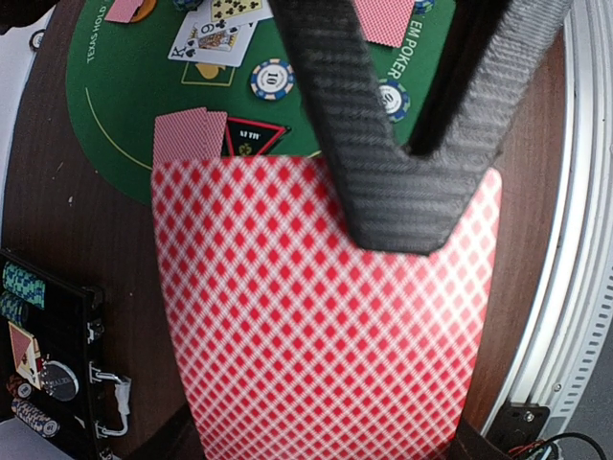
How much distance separates the camera from the blue-white chip located at <270, 78>, in centimeters? Digits only.
26.1
Of pixel <112, 435> and pixel <592, 267>, which sits deeper in the scene?
pixel <112, 435>
Okay, the triangle marker located at <253, 140> versus pixel <73, 414>: which one's closer to the camera?
triangle marker located at <253, 140>
please estimate depth for the green mat located at <115, 126>
I need it in centimeters. Digits only.
29.4
Of pixel <319, 41> and pixel <419, 21>, which lies nearer to the camera?
pixel <319, 41>
What's the 3D distance the green mat located at <115, 126> to the triangle marker located at <253, 140>, in centimeters? Digits only.
17.2
From the viewpoint of this shot, is pixel <123, 111> under 50 cm away? Answer yes or no.
Yes
